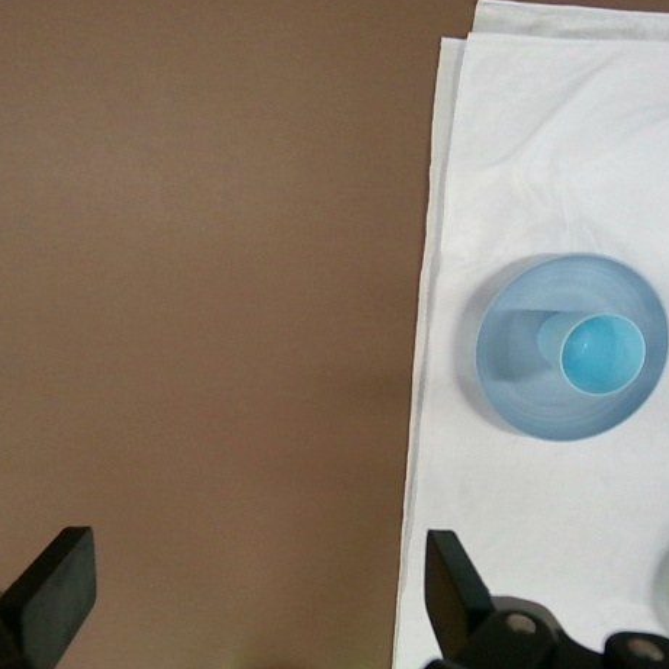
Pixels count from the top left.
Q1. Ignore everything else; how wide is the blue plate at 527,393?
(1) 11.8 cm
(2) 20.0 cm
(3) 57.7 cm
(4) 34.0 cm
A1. 2

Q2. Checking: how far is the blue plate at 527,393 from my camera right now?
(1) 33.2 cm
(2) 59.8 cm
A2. 2

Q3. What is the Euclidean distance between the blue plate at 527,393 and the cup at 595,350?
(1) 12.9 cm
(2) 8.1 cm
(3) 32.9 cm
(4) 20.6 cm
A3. 2

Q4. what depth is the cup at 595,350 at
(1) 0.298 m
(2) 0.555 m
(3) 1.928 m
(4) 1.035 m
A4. 2

